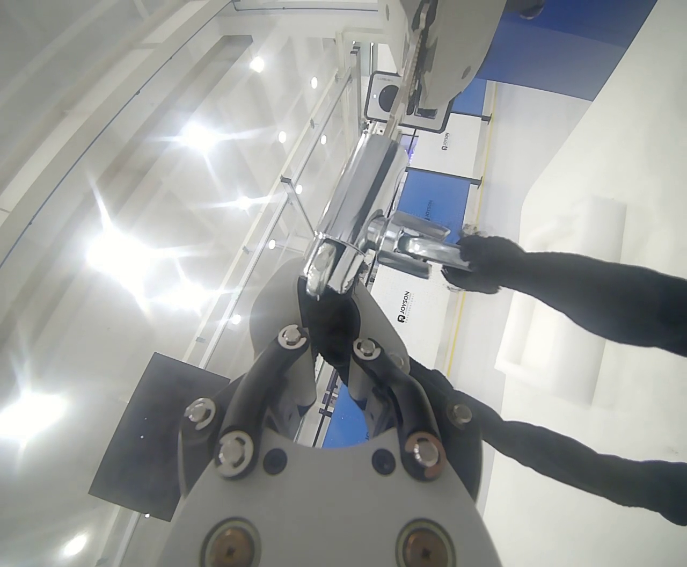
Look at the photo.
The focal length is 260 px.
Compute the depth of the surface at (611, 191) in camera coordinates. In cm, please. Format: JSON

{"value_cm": 31.9}

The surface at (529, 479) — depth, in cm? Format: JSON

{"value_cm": 31.9}

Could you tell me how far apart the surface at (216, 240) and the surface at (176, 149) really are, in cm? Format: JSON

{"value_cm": 140.6}

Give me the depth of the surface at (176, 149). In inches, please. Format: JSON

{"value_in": 140.6}

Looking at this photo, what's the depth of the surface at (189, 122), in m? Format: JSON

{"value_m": 3.641}

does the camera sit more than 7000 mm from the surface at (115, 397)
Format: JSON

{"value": false}

